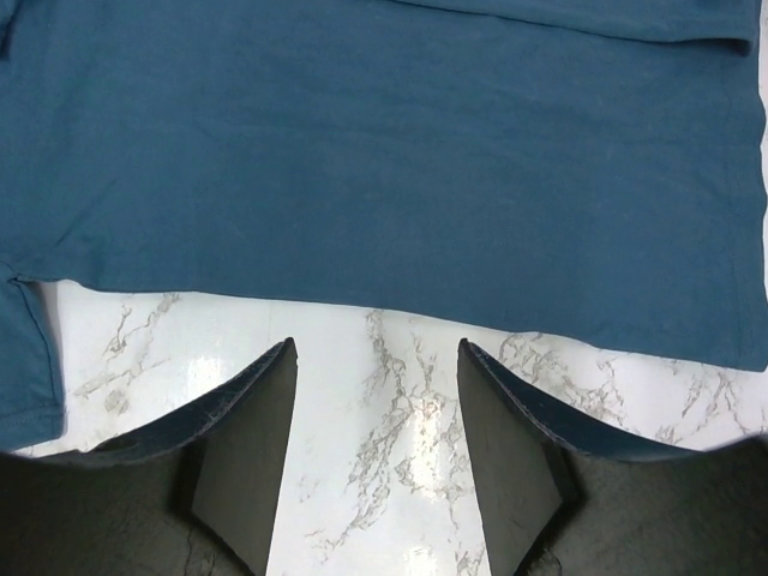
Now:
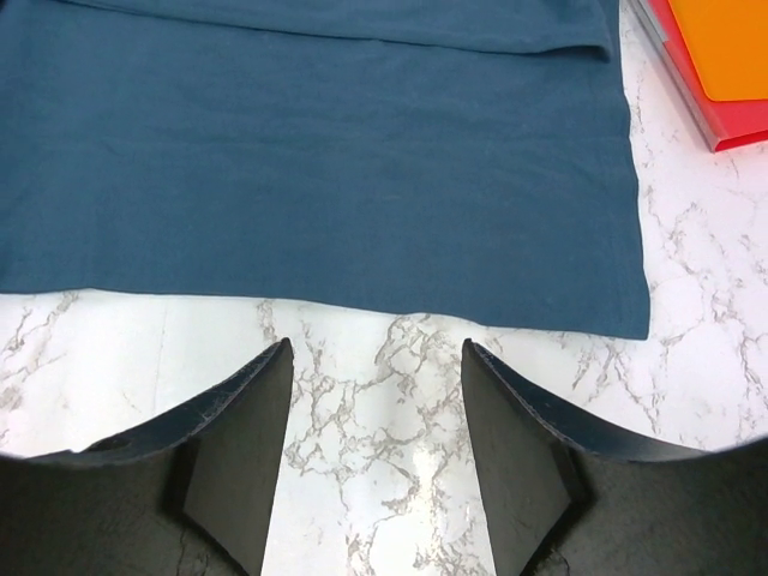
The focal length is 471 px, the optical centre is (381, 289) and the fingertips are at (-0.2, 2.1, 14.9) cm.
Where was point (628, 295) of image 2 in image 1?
[749, 325]
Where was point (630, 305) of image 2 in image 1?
[751, 336]
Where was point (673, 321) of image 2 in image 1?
out of view
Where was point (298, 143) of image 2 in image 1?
[407, 135]
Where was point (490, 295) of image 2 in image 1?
[605, 316]
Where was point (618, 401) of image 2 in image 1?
[725, 431]
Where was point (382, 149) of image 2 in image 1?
[497, 147]
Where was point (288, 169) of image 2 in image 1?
[397, 165]
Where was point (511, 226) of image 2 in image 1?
[630, 242]
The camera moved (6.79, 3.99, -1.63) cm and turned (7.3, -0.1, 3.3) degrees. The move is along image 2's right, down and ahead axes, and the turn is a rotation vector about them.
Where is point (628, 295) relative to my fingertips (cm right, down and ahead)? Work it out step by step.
In image 1: (749, 325)
Lens distortion: small
With the camera's turn undone = (749, 325) rotated by (-7.3, 0.1, -3.3) degrees = (759, 365)
Disparity in x = 759 − 628 = 131 px
Pixels from centre = 759 − 381 = 378 px
Depth = (focal length × move right − pixels from centre × move ahead) ÷ disparity = (471 × 6.79 − 378 × (-1.63)) ÷ 131 = (3198.09 − (-616.14)) ÷ 131 = 3814.23 ÷ 131 = 29.1 cm
Right of the camera = (x − centre x) × depth ÷ focal length = (628 − 381) × 29.1 ÷ 471 = 15.3 cm
Down from the camera = (y − centre y) × depth ÷ focal length = (295 − 289) × 29.1 ÷ 471 = 0.4 cm
From the fingertips = (right, down, depth) − fingertips = (15.3, 0.4, 29.1) − (-0.2, 2.1, 14.9) = (15.5, -1.7, 14.2) cm
Would closing now pinch that exact spot? no
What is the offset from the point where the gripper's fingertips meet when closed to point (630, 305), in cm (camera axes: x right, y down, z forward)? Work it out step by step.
In image 1: (751, 336)
Lens distortion: small
With the camera's turn undone = (751, 336) rotated by (-7.3, 0.1, -3.3) degrees = (763, 376)
Disparity in x = 763 − 630 = 133 px
Pixels from centre = 763 − 381 = 382 px
Depth = (focal length × move right − pixels from centre × move ahead) ÷ disparity = (471 × 6.79 − 382 × (-1.63)) ÷ 133 = (3198.09 − (-622.66)) ÷ 133 = 3820.75 ÷ 133 = 28.7 cm
Right of the camera = (x − centre x) × depth ÷ focal length = (630 − 381) × 28.7 ÷ 471 = 15.2 cm
Down from the camera = (y − centre y) × depth ÷ focal length = (305 − 289) × 28.7 ÷ 471 = 1.0 cm
From the fingertips = (right, down, depth) − fingertips = (15.2, 1.0, 28.7) − (-0.2, 2.1, 14.9) = (15.4, -1.1, 13.8) cm
Would closing now pinch that exact spot? no
